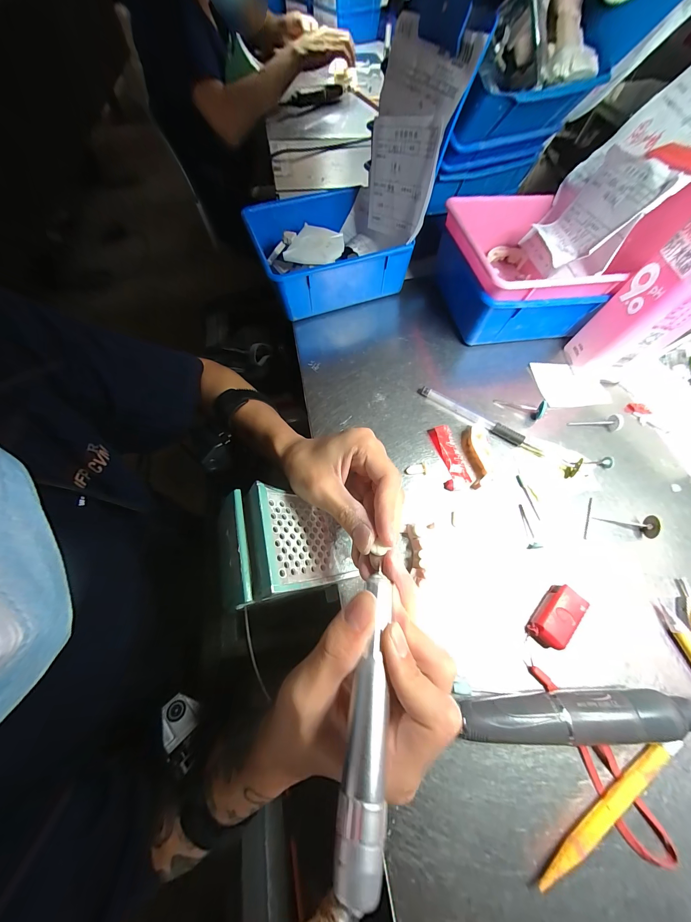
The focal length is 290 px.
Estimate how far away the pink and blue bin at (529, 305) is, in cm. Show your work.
Edges: (435, 274), (625, 274)
Physical size ≈ 22.5 cm
Size in pixels = 625 - 435 = 190 px
Distance = focal length * physical size / size in pixels = 290 * 22.5 / 190 = 34.3 cm
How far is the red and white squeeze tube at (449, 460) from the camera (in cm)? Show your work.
Edges: (440, 425), (460, 490)
Physical size ≈ 6.5 cm
Size in pixels = sqrt((460 - 440)^2 + (490 - 425)^2) = 68 px
Distance = focal length * physical size / size in pixels = 290 * 6.5 / 68 = 27.7 cm
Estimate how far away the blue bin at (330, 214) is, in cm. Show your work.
Edges: (270, 281), (412, 242)
Physical size ≈ 18.9 cm
Size in pixels = sqrt((412 - 270)^2 + (281 - 242)^2) = 147 px
Distance = focal length * physical size / size in pixels = 290 * 18.9 / 147 = 37.3 cm
